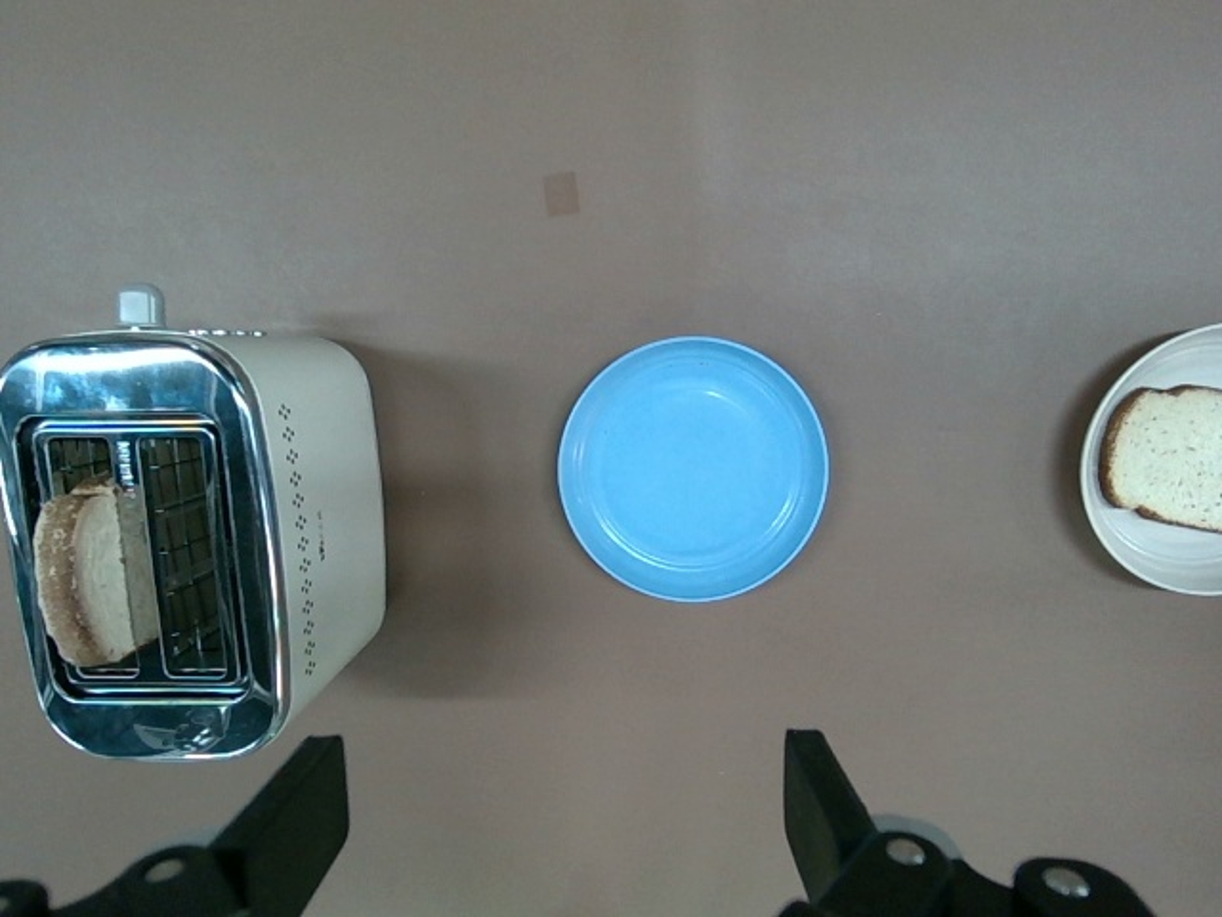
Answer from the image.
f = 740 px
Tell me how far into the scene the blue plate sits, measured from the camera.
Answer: 22.0 inches
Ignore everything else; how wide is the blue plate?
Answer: 7.8 inches
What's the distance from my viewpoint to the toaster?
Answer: 15.6 inches
